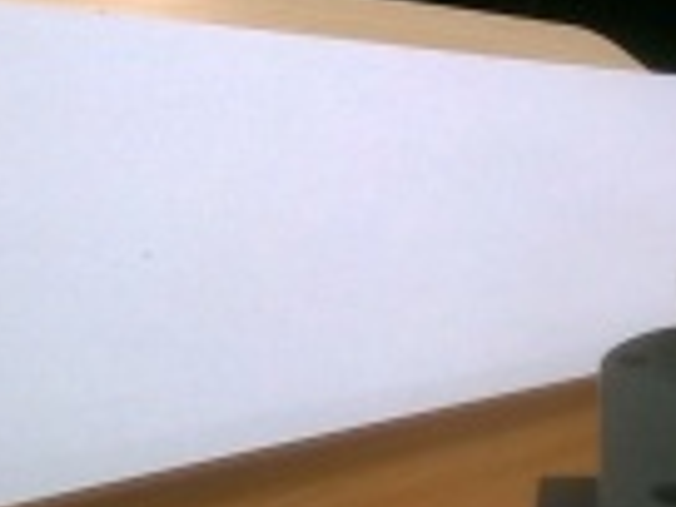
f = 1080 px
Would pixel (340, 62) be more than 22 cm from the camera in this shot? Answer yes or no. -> Yes
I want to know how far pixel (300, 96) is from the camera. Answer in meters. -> ~0.44 m
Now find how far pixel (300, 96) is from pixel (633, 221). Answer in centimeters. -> ~15 cm
